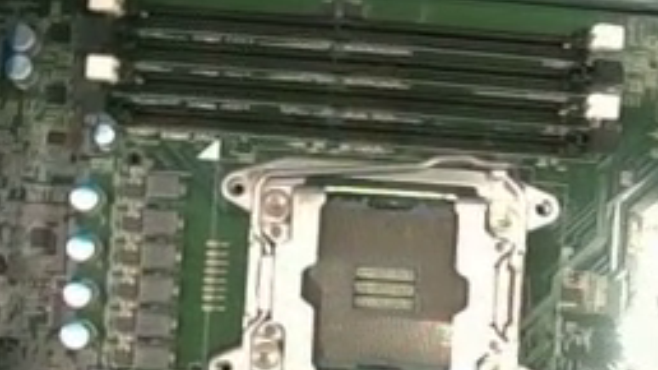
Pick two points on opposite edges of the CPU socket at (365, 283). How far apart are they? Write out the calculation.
Physical size ≈ 8.3 cm
Opposite edges: (248, 277), (520, 291)
Apparent size = √((520 − 248)² + (291 − 277)²) = 272 px
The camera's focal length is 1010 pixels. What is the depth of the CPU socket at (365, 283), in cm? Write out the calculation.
Depth = focal length × physical size ÷ apparent size = 1010 × 8.3 ÷ 272 = 30.8 cm
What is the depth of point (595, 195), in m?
0.311
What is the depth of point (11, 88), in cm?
30.8
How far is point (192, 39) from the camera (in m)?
0.306
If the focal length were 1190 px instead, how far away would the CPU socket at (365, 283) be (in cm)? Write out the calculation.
Depth = focal length × physical size ÷ apparent size = 1190 × 8.3 ÷ 272 = 36.3 cm
